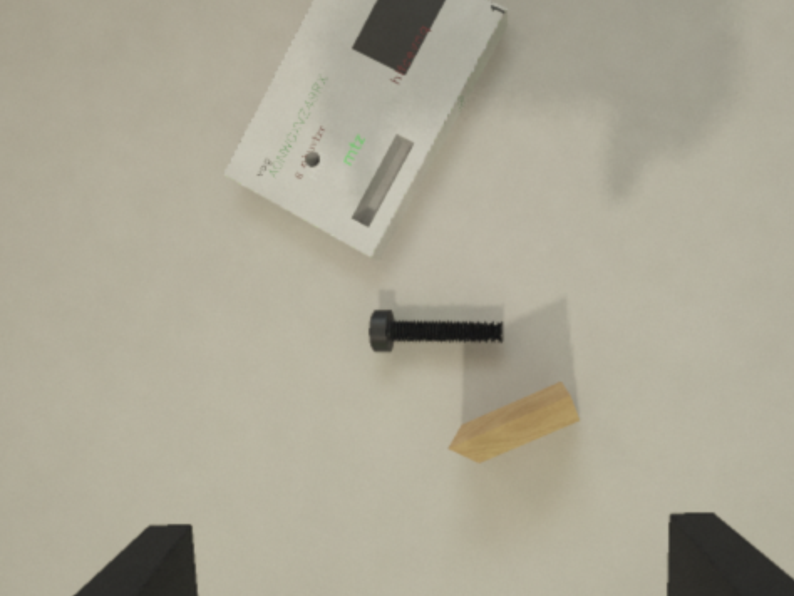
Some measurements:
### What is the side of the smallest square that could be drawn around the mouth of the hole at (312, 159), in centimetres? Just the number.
0.7

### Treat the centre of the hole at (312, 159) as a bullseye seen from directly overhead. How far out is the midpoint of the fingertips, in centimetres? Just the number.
14.1

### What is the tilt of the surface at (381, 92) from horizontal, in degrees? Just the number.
0

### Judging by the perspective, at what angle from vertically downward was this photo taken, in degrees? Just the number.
12

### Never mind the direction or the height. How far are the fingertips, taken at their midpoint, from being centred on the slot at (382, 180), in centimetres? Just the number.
11.7

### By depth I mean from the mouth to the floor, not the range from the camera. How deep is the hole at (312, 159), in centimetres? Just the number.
1.2

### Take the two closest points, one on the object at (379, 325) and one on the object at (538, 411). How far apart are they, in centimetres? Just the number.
2.6

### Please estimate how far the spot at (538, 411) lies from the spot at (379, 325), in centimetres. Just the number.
7.8

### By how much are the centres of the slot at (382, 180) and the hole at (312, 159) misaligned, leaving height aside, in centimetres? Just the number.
3.4

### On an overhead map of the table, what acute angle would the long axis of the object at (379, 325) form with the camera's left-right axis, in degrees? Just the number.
0

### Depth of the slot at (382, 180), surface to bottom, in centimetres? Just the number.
1.3

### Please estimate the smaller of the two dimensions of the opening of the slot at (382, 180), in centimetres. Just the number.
0.9

